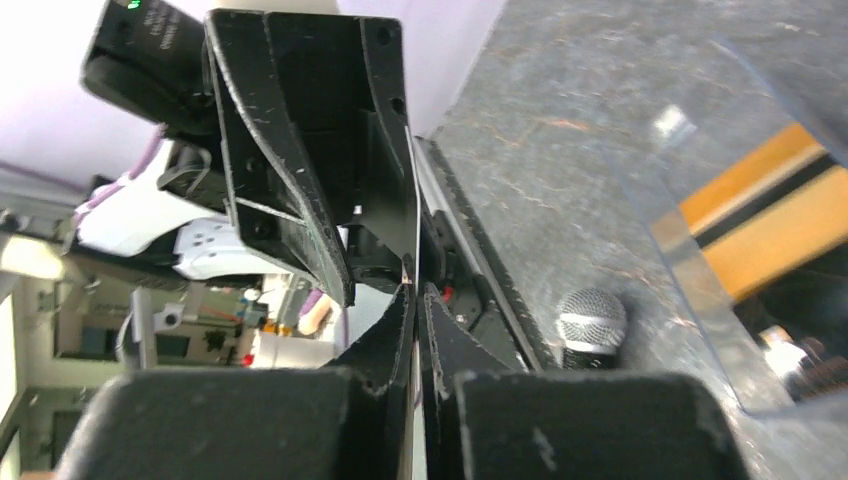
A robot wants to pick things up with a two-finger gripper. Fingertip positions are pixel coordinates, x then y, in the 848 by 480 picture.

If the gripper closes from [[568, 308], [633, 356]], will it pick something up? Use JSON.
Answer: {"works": true}

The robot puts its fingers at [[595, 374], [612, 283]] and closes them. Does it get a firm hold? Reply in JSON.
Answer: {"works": true}

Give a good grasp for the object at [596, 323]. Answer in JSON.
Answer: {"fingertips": [[585, 278], [616, 380]]}

